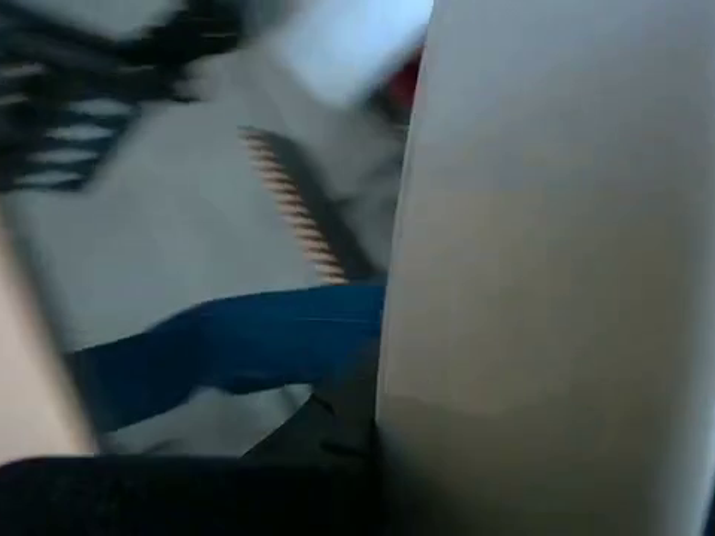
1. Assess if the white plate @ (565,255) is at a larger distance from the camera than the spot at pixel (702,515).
yes
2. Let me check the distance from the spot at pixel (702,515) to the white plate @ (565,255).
3.2 centimetres
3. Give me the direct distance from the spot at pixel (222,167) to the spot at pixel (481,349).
180.3 centimetres
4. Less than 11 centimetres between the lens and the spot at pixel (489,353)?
yes
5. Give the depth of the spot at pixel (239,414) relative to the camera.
120.9 centimetres
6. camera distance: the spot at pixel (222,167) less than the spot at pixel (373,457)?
no
